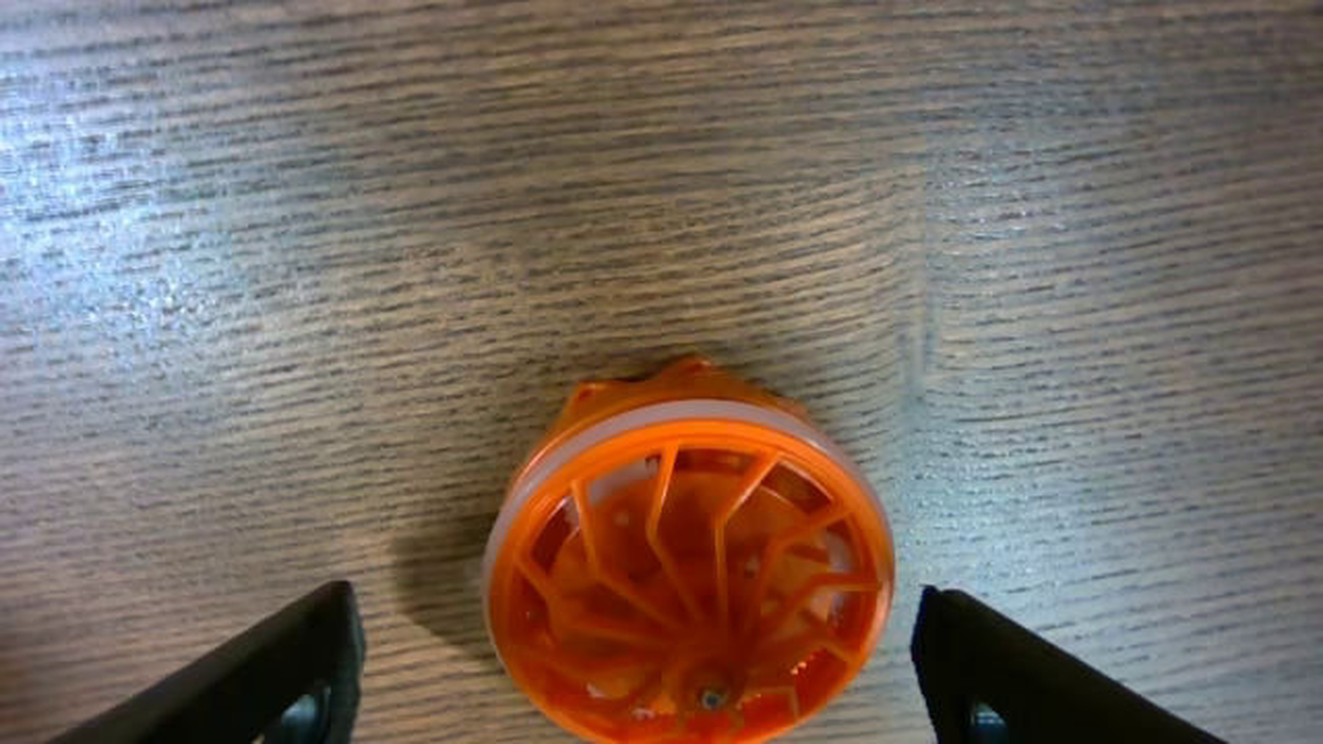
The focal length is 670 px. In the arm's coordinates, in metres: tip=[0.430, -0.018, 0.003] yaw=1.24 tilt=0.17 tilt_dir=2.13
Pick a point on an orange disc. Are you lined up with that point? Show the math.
Orange disc: pixel (691, 561)
Going straight down, the gripper lands at: (654, 615)
Gap right in the picture ≈ 0.003 m
Gap up in the picture ≈ 0.015 m
Picture right, in the arm's axes = (cos(yaw), sin(yaw)) = (cos(1.24), sin(1.24)) = (0.325, 0.946)
Picture up, in the arm's axes = (-sin(yaw), cos(yaw)) = (-0.946, 0.325)
Move = gap right · picture right + gap up · picture up = 0.003 · (0.325, 0.946) + 0.015 · (-0.946, 0.325) = (-0.013, 0.008) m
Target = tip + move = (0.430, -0.018) + (-0.013, 0.008) = (0.417, -0.010) m
Distance to move = √((-0.013)² + 0.008²) = 0.015 m
Lined up (within 0.02 m)? 0.015 < 0.02, so yes
